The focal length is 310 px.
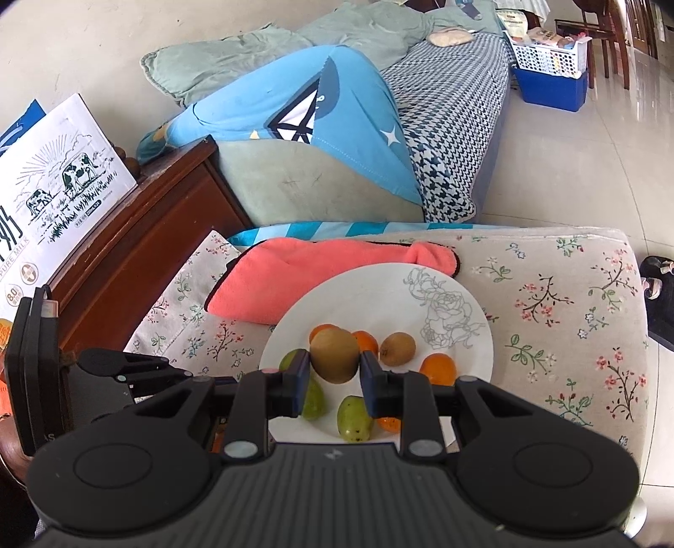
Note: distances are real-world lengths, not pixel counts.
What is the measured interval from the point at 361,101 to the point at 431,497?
352 millimetres

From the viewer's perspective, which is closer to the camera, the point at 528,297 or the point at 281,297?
the point at 528,297

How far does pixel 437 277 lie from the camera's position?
0.281m

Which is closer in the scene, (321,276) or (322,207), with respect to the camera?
(321,276)

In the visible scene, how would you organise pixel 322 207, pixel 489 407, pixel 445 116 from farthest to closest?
pixel 445 116 → pixel 322 207 → pixel 489 407

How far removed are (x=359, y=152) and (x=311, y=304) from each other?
0.184 metres

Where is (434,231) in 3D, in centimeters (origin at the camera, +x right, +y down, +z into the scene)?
(12.0, -6.1, 35.0)

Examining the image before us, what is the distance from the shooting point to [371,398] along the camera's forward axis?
0.098 meters

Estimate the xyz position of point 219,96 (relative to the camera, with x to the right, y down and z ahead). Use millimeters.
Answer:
(-169, -280, 388)

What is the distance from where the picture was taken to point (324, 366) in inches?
5.44

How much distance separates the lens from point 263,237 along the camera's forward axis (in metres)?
0.500

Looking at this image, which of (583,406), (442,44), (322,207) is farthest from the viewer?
(442,44)

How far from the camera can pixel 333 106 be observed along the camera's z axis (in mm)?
313

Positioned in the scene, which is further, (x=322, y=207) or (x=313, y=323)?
(x=322, y=207)

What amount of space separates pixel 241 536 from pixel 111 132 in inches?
34.45

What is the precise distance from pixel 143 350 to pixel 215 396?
1.271 feet

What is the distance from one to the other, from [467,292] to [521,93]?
1.726 m

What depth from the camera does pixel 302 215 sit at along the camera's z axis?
1.621 feet

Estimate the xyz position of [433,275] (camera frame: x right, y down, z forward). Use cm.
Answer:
(9.5, -0.7, 28.4)

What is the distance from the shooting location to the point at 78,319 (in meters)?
0.327

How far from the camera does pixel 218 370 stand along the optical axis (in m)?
0.327

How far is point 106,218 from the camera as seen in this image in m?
0.362

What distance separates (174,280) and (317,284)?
0.247 metres
